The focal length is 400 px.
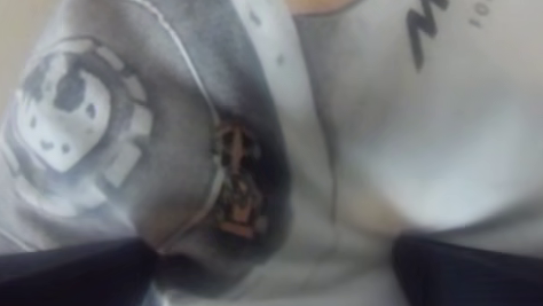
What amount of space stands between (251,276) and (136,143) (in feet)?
0.130

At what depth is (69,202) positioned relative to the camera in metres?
0.087

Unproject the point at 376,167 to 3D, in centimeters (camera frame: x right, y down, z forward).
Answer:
(2.3, 0.3, 8.5)

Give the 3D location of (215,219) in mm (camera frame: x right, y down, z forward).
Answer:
(-12, 15, 87)

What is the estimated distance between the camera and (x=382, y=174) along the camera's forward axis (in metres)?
0.085

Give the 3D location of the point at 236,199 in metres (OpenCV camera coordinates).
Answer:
(-0.008, 0.010, 0.086)

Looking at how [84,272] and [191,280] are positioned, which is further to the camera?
[191,280]

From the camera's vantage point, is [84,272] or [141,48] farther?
[141,48]

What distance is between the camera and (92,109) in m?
0.085

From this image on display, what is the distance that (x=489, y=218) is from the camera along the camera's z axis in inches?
3.15

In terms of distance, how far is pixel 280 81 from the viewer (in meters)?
0.086

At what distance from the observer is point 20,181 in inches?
3.42

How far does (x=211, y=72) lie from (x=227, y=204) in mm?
30

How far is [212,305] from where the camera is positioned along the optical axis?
0.086 meters

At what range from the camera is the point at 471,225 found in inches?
3.20

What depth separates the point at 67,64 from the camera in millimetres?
86

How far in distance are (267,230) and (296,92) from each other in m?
0.032

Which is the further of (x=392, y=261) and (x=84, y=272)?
(x=392, y=261)

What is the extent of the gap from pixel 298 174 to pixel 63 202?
0.058m

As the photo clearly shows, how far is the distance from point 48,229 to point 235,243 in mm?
48
